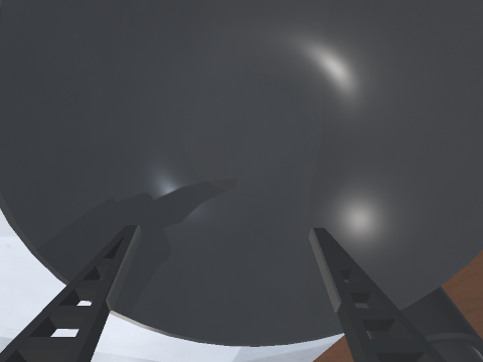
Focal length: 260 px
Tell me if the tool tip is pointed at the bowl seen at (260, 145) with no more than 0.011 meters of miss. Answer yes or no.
no
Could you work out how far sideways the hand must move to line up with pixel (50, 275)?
left 0.147 meters
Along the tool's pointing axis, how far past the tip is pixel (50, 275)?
0.055 meters
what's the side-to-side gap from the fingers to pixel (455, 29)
right 0.071 meters
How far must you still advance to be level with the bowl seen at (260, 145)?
0.051 meters
